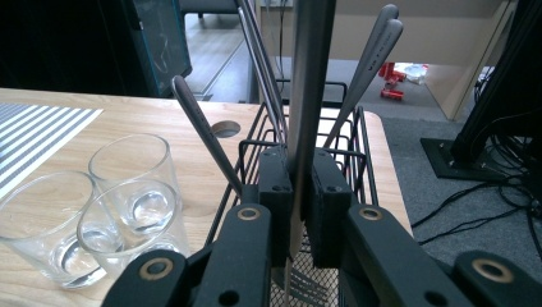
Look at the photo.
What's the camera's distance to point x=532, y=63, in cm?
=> Approximately 99.0 centimetres
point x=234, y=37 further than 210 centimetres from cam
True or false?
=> True
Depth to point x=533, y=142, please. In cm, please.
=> Approximately 109.2 centimetres
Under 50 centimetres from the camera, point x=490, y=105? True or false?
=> False
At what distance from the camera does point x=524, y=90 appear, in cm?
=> Approximately 104.7 centimetres
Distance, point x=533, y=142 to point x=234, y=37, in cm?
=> Approximately 264.3 centimetres
